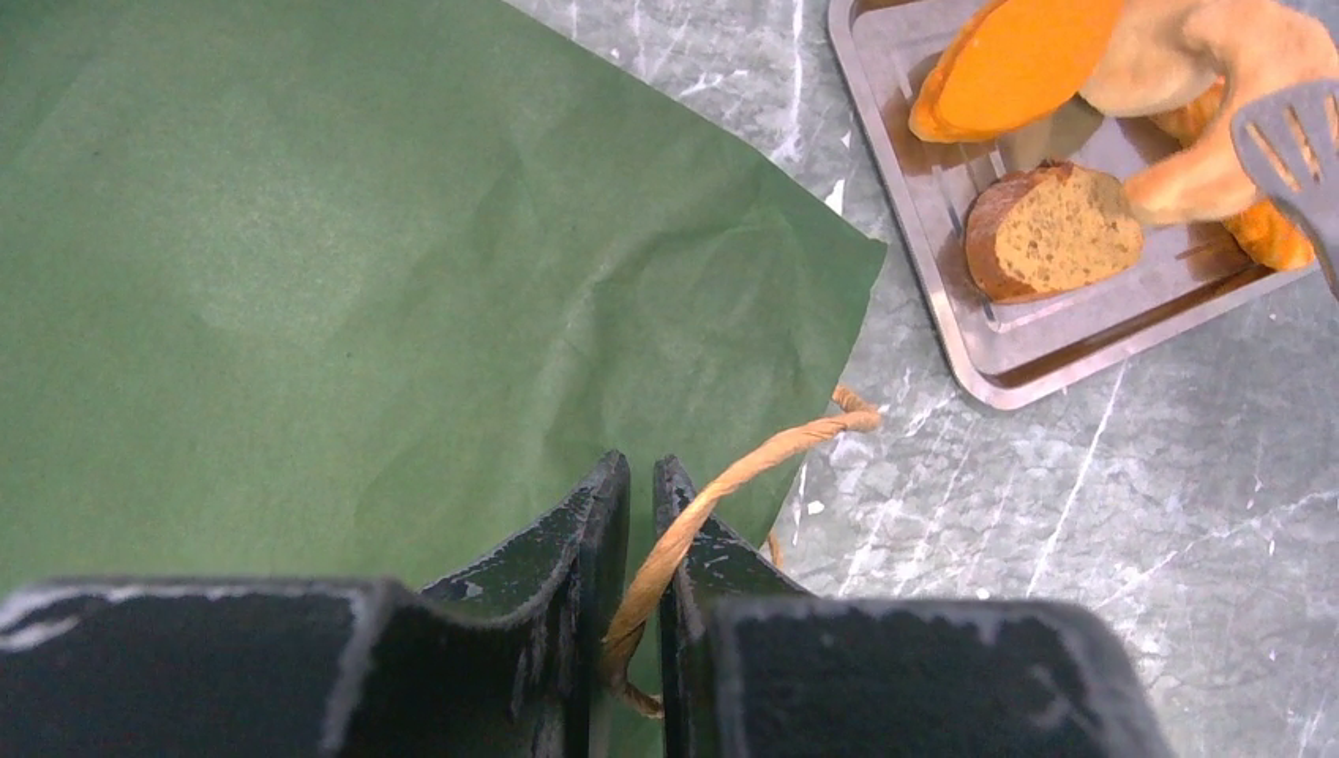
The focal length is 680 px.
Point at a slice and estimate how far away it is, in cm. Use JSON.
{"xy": [1052, 240], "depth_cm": 37.6}
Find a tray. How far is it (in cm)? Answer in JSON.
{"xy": [1025, 348], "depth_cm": 39.3}
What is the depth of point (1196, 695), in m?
0.403
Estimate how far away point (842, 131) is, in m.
0.373
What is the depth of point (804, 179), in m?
0.363
